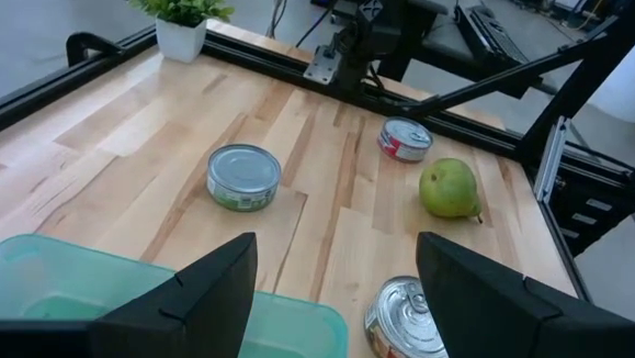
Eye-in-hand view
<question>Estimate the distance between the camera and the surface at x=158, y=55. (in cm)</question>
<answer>62.0</answer>
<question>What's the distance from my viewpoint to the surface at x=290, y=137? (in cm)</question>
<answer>54.0</answer>
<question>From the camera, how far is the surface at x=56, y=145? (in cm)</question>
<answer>40.4</answer>
